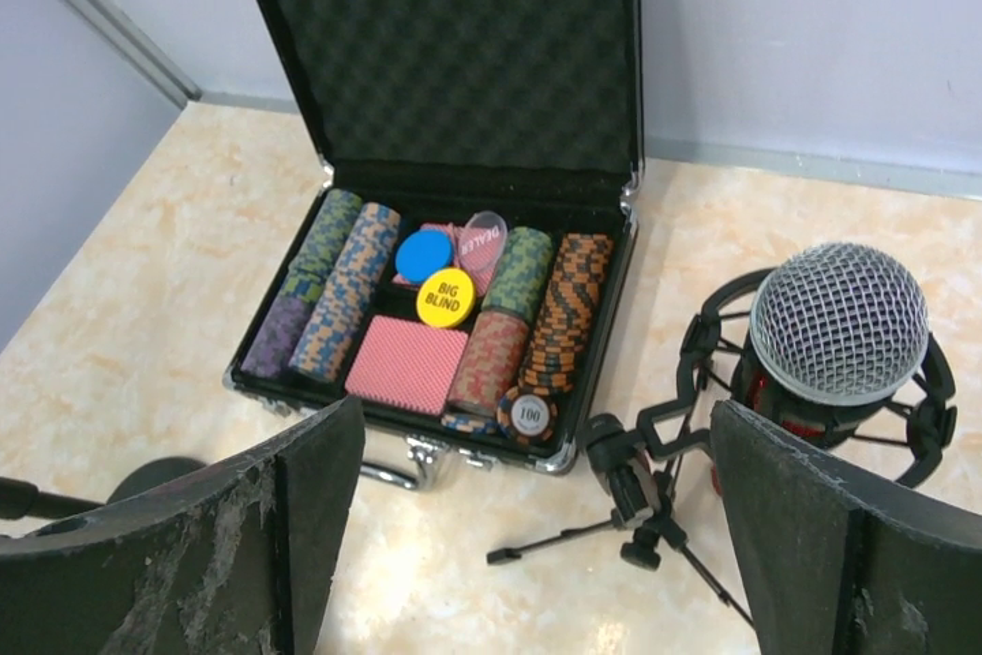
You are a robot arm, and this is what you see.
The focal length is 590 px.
### The case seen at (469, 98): nearer than 20 cm to the end effector's fingertips?
No.

